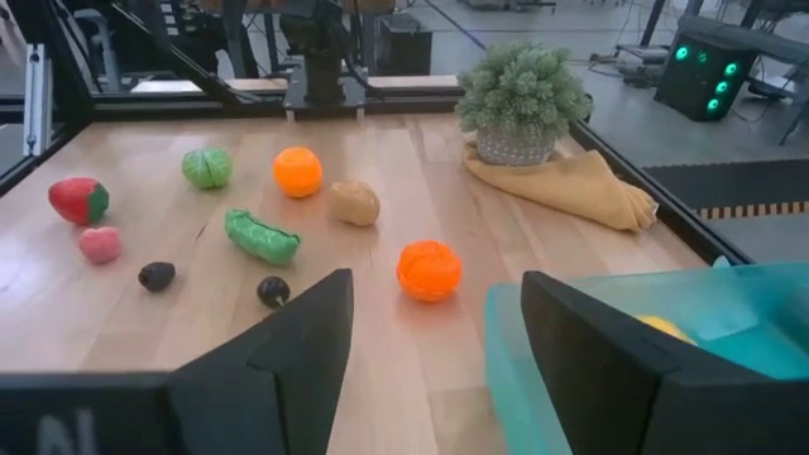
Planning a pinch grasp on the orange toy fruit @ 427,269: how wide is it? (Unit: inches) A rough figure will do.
2 inches

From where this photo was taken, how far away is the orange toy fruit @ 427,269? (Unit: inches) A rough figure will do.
13 inches

